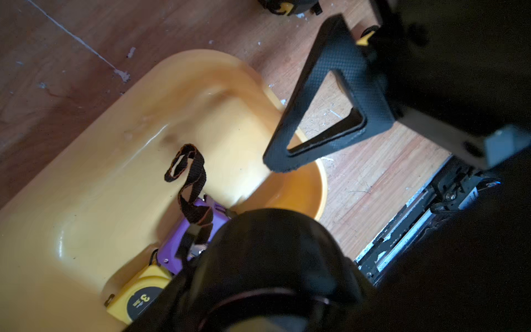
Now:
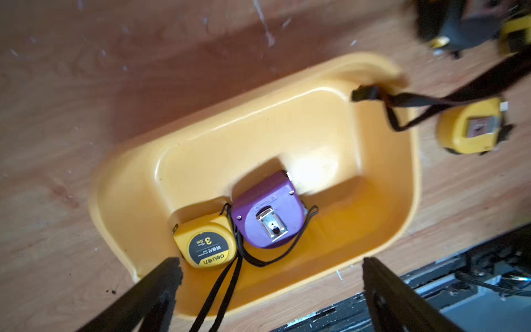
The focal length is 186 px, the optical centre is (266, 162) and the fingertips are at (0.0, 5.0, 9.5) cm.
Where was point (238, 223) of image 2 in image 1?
[167, 266]
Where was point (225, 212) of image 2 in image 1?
[155, 260]
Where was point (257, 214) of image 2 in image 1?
[178, 250]
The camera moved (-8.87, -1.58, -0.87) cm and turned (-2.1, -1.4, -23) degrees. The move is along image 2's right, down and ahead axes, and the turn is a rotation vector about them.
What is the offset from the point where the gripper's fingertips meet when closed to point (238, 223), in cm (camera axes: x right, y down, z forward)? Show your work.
Match in image 1: (167, 266)
Lens distortion: small
With the camera's turn undone = (167, 266) rotated by (2.1, 1.4, 23) degrees = (144, 212)
Disparity in x = 144 − 238 = -94 px
Pixels from centre = 144 − 266 = -122 px
Depth = (focal length × move right − pixels from centre × move ahead) / disparity = (186 × (-8.87) − (-122) × (-0.87)) / (-94) = (-1649.82 − 106.14) / (-94) = -1755.96 / (-94) = 18.7 cm
Right of the camera ≈ -2.8 cm
Down from the camera ≈ 5.8 cm
Offset = (right, down, depth) − fingertips = (-2.8, 5.8, 18.7) − (0.0, 5.0, 9.5) = (-2.8, 0.8, 9.2) cm
Between the fingers? no
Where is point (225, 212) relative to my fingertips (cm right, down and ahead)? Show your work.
Match in image 1: (155, 260)
Lens distortion: small
With the camera's turn undone = (155, 260) rotated by (2.1, 1.4, 23) degrees = (135, 202)
Disparity in x = 135 − 225 = -90 px
Pixels from centre = 135 − 266 = -131 px
Depth = (focal length × move right − pixels from centre × move ahead) / disparity = (186 × (-8.87) − (-131) × (-0.87)) / (-90) = (-1649.82 − 113.97) / (-90) = -1763.79 / (-90) = 19.6 cm
Right of the camera ≈ -4.3 cm
Down from the camera ≈ 4.9 cm
Offset = (right, down, depth) − fingertips = (-4.3, 4.9, 19.6) − (0.0, 5.0, 9.5) = (-4.3, -0.1, 10.1) cm
Between the fingers? no
